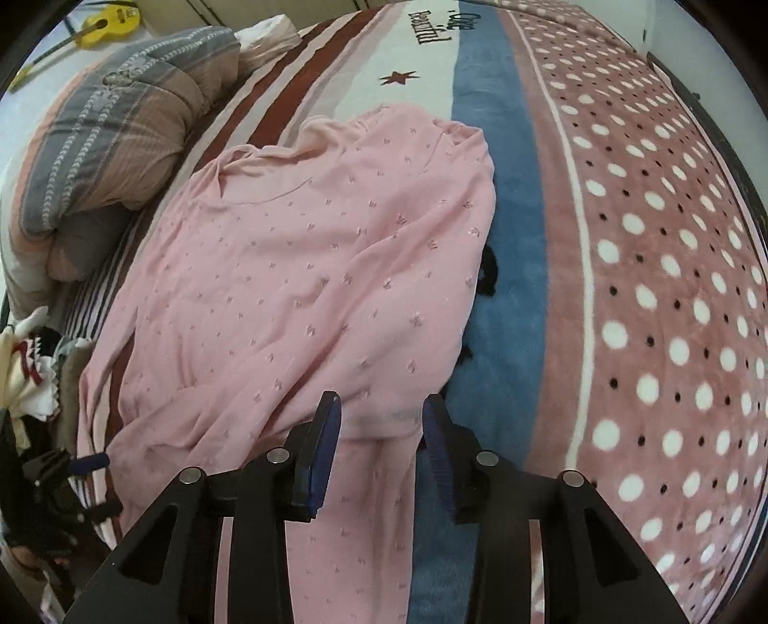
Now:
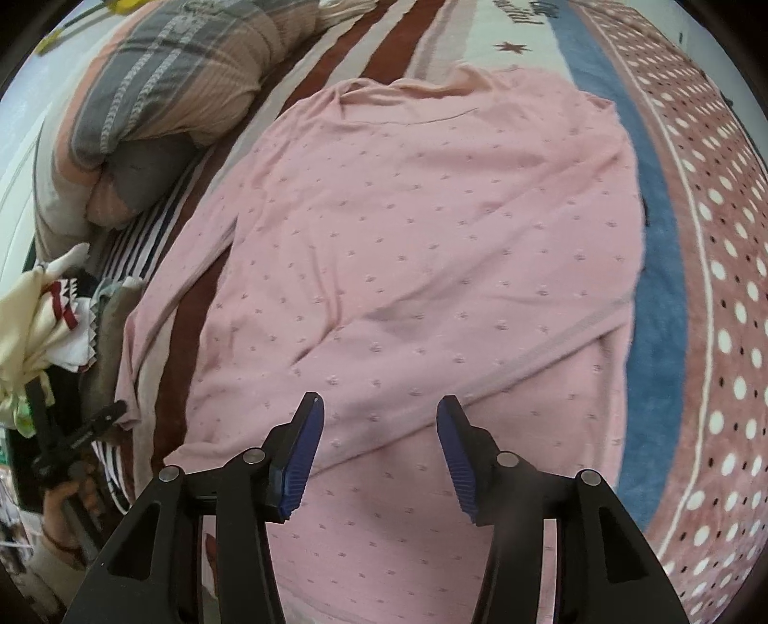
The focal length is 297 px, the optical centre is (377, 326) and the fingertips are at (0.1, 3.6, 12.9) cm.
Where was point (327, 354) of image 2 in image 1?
[183, 429]
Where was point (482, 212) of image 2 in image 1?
[292, 307]
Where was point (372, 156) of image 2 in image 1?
[224, 244]
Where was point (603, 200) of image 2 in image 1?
[423, 273]
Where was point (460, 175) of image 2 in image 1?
[284, 263]
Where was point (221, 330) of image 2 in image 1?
[129, 404]
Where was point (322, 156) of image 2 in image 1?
[197, 241]
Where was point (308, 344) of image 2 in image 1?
[174, 420]
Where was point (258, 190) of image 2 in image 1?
[152, 277]
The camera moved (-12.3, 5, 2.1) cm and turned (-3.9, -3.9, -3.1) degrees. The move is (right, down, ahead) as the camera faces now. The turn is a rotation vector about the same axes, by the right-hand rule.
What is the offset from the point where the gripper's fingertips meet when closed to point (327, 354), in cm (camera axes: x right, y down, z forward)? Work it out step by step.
Match in image 1: (183, 429)
Lens distortion: too large to triangulate
Depth ≈ 20.3 cm
Right of the camera = (x - centre x) * depth / focal length = (327 - 377) * 20.3 / 297 = -3.4 cm
Down from the camera = (y - centre y) * depth / focal length = (354 - 326) * 20.3 / 297 = 1.9 cm
From the fingertips = (right, down, depth) - fingertips = (-3.4, 1.9, 20.3) - (0.1, 3.6, 12.9) = (-3.5, -1.7, 7.4) cm
Between the fingers? no
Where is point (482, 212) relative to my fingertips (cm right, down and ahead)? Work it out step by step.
Match in image 1: (292, 307)
Lens distortion: too large to triangulate
Depth ≈ 19.3 cm
Right of the camera ≈ 7.6 cm
Down from the camera ≈ -8.2 cm
From the fingertips = (right, down, depth) - fingertips = (7.6, -8.2, 19.3) - (0.1, 3.6, 12.9) = (7.5, -11.8, 6.4) cm
Between the fingers? no
